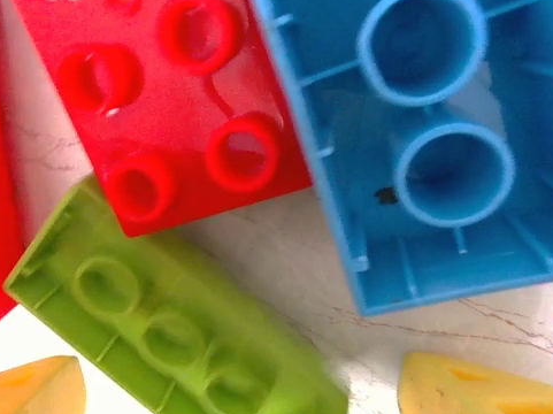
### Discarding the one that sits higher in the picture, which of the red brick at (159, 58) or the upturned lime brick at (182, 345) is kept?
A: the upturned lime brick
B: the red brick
A

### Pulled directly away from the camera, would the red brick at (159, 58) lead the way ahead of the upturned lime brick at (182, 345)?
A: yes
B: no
B

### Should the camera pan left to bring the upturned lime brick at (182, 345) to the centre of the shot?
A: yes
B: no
A

